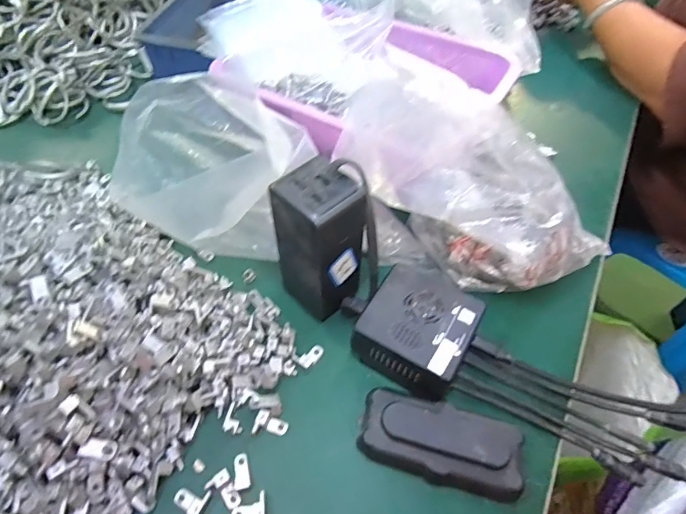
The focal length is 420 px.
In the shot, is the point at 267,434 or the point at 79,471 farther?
the point at 267,434

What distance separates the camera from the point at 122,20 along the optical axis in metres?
0.62

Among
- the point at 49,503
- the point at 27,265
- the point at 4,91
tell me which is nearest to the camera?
the point at 49,503

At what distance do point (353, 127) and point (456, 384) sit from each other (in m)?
0.24

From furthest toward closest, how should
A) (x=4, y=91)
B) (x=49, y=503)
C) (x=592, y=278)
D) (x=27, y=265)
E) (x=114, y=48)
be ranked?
(x=114, y=48) > (x=4, y=91) > (x=592, y=278) > (x=27, y=265) > (x=49, y=503)

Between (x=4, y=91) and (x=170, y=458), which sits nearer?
(x=170, y=458)

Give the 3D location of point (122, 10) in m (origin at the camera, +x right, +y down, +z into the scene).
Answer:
(-0.348, -0.388, 0.625)

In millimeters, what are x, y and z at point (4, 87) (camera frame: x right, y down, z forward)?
(-453, -227, 514)

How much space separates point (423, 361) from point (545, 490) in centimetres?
11.6

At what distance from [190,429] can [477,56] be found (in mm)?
493

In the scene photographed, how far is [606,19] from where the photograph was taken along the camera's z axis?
1.975 ft

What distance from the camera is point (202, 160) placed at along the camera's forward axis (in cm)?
38.3

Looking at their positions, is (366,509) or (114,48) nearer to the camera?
(366,509)

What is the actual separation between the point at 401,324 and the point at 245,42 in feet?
1.38

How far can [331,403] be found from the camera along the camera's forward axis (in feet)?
1.05

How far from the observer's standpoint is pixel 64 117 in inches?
20.27

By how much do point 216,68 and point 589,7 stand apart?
55.2 cm

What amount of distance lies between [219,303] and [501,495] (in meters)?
0.25

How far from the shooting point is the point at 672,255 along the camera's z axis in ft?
2.57

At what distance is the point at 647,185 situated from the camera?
70.5 centimetres

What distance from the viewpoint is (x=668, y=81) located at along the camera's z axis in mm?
527

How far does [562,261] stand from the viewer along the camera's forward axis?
1.211ft

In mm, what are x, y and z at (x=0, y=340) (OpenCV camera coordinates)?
(-217, 53, 244)
